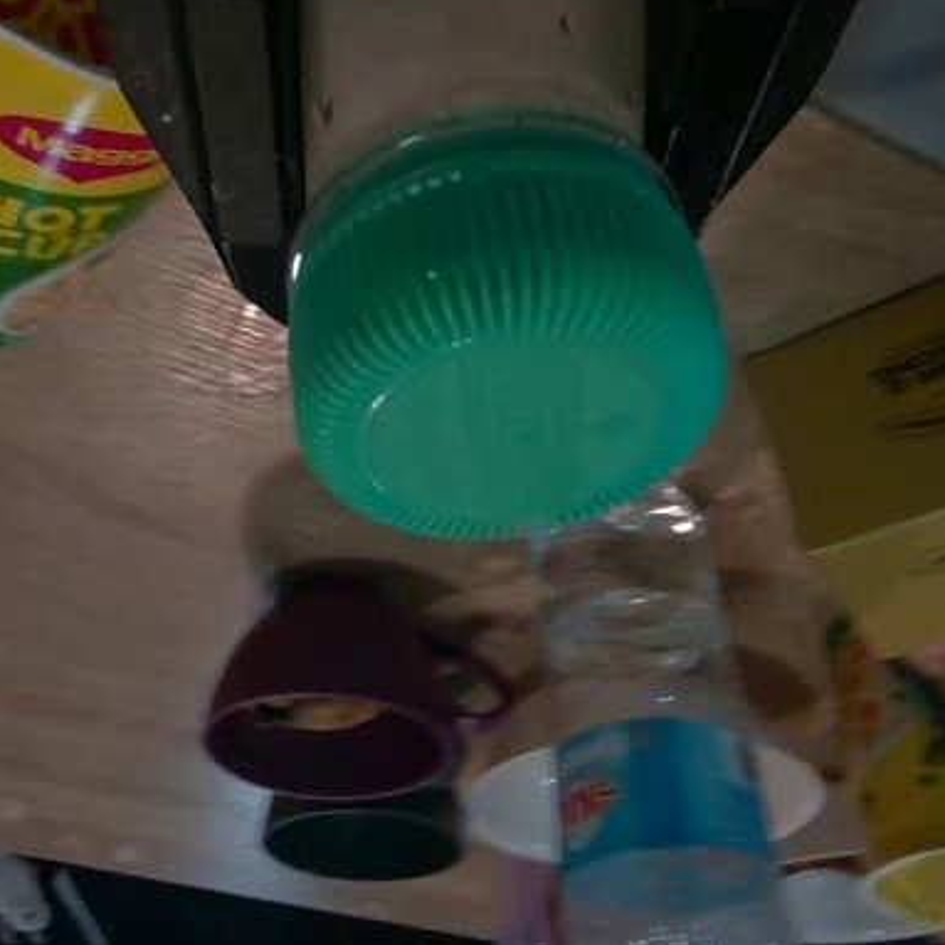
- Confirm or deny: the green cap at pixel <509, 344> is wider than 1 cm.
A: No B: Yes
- B
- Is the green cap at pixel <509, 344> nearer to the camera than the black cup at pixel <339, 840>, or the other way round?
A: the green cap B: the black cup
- A
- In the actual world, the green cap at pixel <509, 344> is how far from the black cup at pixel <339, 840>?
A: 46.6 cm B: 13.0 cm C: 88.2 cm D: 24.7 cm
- A
